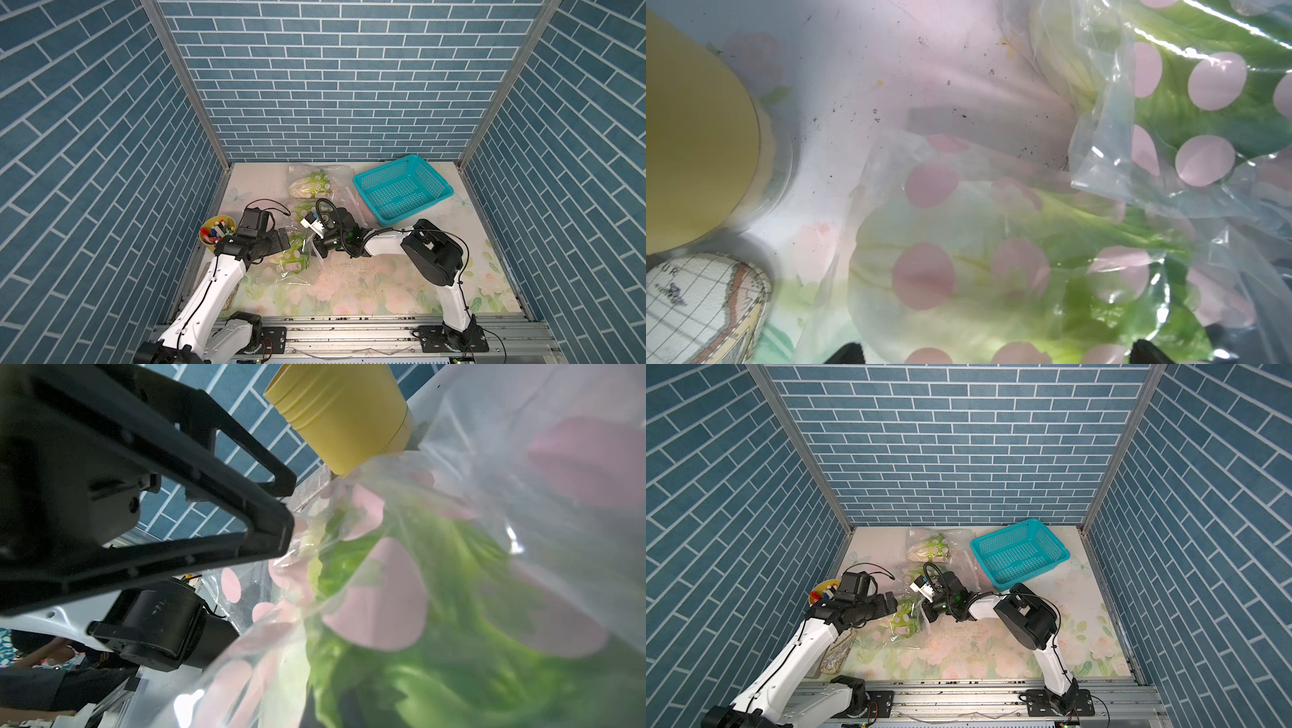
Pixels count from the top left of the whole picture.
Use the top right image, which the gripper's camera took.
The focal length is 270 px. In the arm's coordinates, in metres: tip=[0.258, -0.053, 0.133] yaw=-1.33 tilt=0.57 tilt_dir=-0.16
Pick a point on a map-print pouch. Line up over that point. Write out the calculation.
Map-print pouch: at (688, 329)
Going straight down, the gripper lands at: (957, 267)
Error right in the image ≈ -0.152 m
Error up in the image ≈ -0.017 m
Image right, in the arm's axes = (cos(yaw), sin(yaw)) = (cos(-1.33), sin(-1.33)) = (0.238, -0.971)
Image up, in the arm's axes = (-sin(yaw), cos(yaw)) = (0.971, 0.238)
Move = error right × image right + error up × image up = -0.152 × (0.238, -0.971) + (-0.017) × (0.971, 0.238) = (-0.053, 0.144) m
New position = tip + move = (0.258, -0.053) + (-0.053, 0.144) = (0.205, 0.091) m
Length of the move = √((-0.053)² + 0.144²) = 0.153 m
Lined up before moving (within 0.02 m)? 0.153 ≥ 0.02, so no
